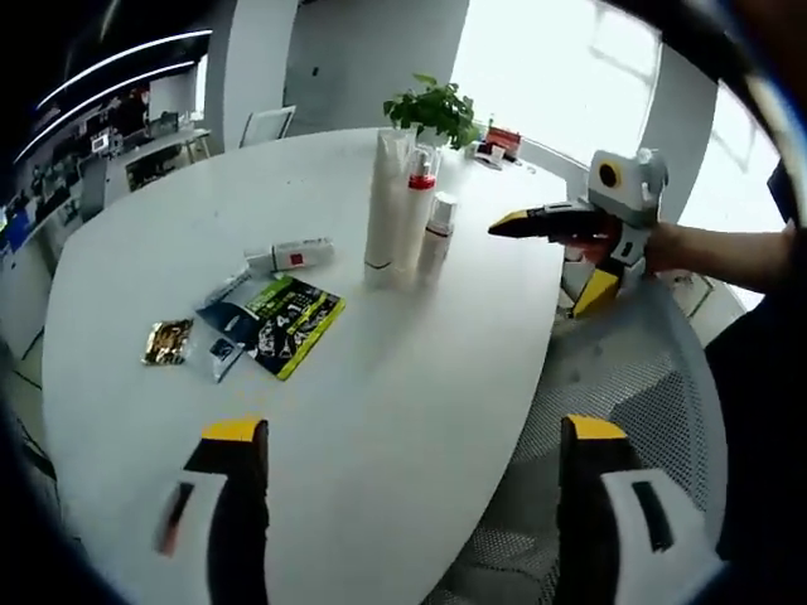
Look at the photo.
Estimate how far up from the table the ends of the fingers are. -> Roughly 3.9 inches
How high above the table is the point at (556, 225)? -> Roughly 5.4 inches
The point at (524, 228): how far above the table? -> Roughly 4.7 inches
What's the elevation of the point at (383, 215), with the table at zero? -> Roughly 3.9 inches
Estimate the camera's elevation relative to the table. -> Roughly 8.7 inches
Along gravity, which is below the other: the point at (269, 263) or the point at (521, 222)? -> The point at (269, 263)
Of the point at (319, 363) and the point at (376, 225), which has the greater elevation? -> The point at (376, 225)
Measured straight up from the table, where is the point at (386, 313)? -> Roughly 0.0 inches
